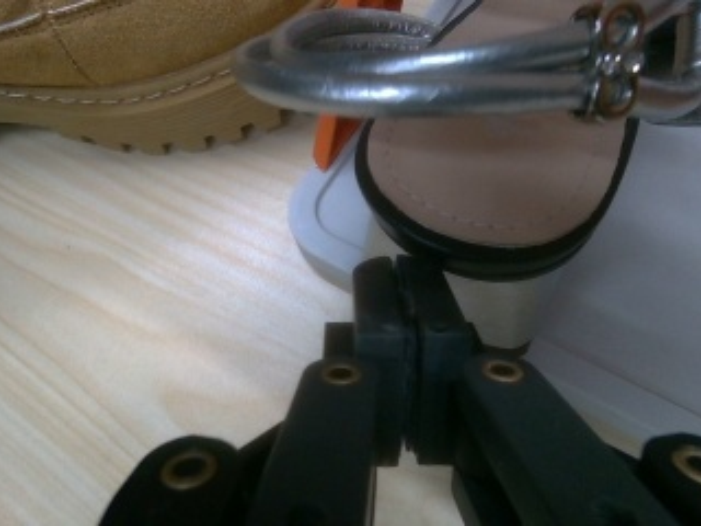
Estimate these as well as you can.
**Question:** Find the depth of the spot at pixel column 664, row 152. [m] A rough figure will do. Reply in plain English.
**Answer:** I'd say 0.15 meters.

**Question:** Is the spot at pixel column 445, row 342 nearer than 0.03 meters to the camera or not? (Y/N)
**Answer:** N.

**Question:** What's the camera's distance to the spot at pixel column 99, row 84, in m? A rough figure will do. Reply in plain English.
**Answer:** About 0.17 meters from the camera.

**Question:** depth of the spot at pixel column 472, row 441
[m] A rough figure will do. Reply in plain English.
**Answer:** Looks like 0.07 meters.

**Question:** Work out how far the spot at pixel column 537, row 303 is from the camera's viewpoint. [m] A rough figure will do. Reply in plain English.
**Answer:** Around 0.10 meters.

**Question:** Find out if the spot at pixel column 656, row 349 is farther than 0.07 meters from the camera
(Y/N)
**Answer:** Y.

